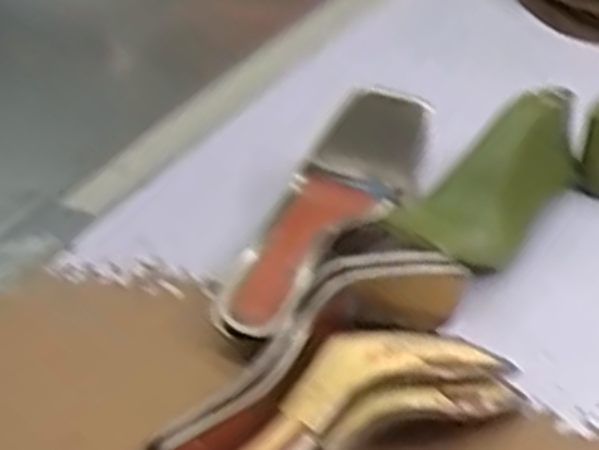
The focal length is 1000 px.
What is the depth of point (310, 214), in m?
0.667
